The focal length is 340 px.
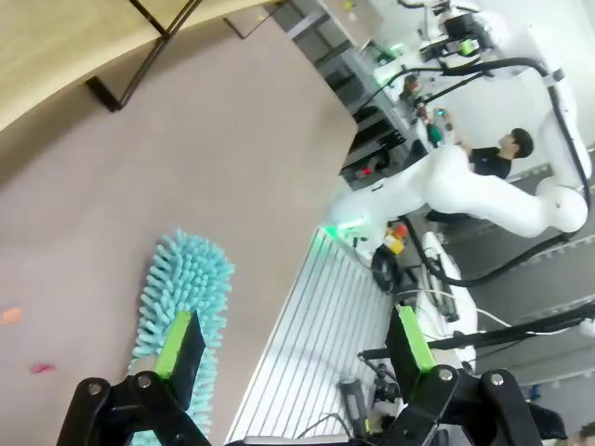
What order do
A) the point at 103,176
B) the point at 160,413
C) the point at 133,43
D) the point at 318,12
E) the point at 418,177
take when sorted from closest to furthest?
the point at 160,413
the point at 133,43
the point at 103,176
the point at 418,177
the point at 318,12

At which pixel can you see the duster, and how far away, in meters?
[180, 288], 0.388 meters

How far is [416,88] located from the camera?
215.5 centimetres

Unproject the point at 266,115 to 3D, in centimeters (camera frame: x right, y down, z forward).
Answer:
(-6.8, -23.1, 66.3)

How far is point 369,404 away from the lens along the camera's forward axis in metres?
0.842

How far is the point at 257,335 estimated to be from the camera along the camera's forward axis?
0.492 metres

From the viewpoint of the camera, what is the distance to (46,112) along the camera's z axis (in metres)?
0.333

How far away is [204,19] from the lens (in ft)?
1.210

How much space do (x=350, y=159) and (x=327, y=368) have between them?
1577 mm

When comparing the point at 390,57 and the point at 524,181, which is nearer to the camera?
the point at 390,57

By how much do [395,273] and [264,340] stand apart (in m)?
0.731

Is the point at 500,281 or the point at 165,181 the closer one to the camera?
the point at 165,181

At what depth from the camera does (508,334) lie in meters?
0.510

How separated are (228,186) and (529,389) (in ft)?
8.674

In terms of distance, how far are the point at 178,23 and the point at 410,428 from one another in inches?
15.38

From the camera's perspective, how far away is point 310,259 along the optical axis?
33.74 inches

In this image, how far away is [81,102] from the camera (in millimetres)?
377

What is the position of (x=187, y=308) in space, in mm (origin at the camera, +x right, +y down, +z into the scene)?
(-137, 98, 390)
